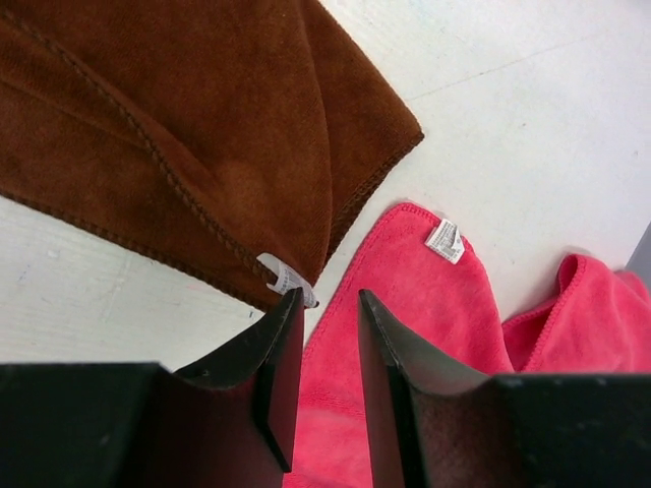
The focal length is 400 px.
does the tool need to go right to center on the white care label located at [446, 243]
yes

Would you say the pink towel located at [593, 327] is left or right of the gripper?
right

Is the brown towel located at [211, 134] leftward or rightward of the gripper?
left

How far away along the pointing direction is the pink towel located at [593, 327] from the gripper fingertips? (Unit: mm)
67

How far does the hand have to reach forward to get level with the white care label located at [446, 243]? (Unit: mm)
82

